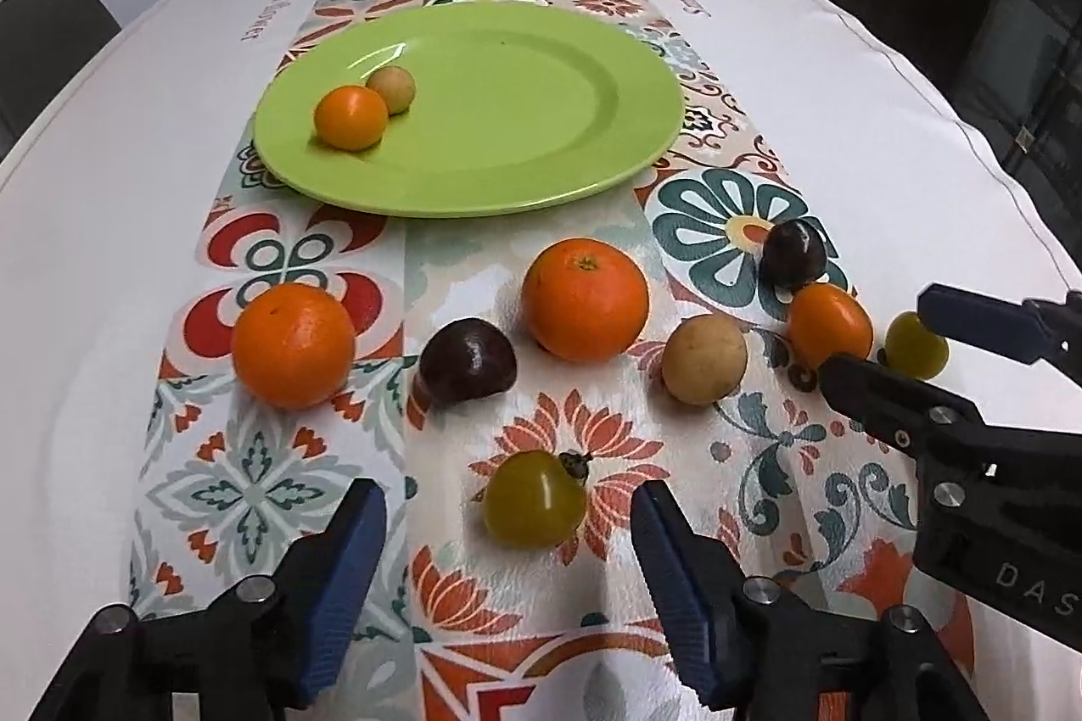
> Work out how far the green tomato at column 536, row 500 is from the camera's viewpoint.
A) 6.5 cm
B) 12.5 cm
B
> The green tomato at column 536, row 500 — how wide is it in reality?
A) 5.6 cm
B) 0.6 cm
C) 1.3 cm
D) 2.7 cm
D
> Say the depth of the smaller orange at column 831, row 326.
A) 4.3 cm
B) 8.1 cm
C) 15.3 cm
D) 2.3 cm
C
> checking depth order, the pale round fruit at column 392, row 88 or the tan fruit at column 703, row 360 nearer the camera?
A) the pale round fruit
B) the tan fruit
B
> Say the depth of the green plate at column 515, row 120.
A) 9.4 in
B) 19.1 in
A
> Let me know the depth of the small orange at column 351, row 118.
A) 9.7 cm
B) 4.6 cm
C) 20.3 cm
C
